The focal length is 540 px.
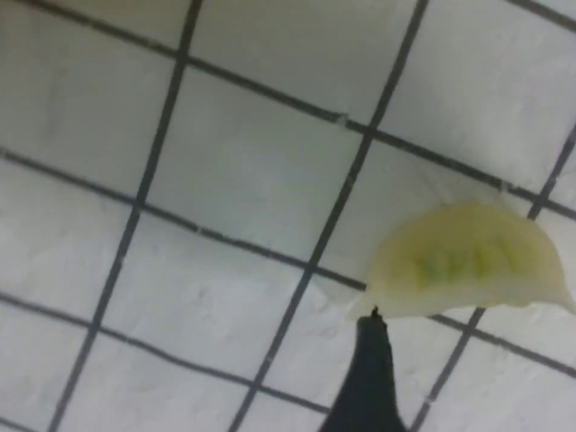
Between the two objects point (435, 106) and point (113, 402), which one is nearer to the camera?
point (435, 106)

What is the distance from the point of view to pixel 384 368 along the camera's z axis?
0.092 m

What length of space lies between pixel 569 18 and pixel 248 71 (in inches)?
3.03

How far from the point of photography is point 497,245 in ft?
0.455

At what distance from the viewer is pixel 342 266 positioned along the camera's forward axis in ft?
0.481

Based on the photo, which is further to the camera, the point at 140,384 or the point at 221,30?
the point at 140,384

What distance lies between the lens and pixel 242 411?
0.159 m

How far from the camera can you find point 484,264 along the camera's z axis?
0.138 m

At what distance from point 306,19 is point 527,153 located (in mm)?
65

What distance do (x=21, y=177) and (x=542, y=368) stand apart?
151mm

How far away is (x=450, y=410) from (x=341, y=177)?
77mm

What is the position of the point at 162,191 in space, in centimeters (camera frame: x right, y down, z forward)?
(-3.2, -0.6, 14.2)

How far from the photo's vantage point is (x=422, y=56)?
13.1 cm

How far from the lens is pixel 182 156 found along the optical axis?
0.139 meters

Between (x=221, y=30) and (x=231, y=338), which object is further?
(x=231, y=338)

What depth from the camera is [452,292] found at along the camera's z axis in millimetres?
139

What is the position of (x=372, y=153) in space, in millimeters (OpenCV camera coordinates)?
(22, -16, 138)

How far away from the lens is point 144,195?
0.467ft

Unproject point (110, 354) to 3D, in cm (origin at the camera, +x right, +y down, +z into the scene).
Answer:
(-5.0, 3.9, 15.5)

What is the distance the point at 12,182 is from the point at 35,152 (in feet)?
0.034
